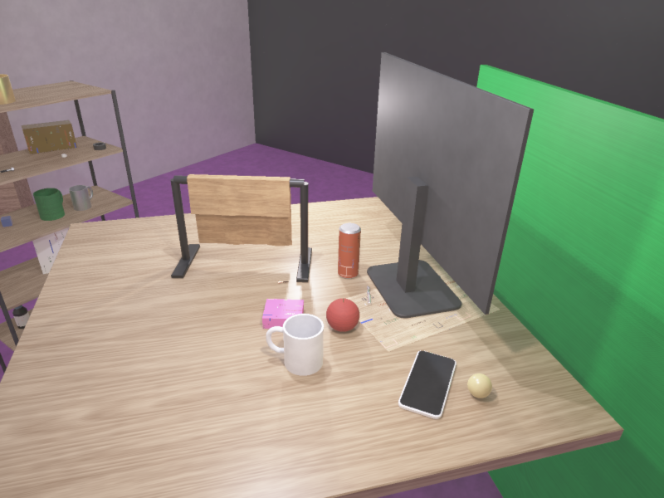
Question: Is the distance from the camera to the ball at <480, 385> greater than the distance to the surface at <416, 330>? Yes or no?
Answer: No.

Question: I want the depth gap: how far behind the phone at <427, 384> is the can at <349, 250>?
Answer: The can at <349, 250> is farther by 0.278 m.

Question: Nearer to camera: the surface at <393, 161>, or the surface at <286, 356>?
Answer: The surface at <286, 356> is closer.

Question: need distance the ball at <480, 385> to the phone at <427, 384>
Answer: They're about 0.093 m apart.

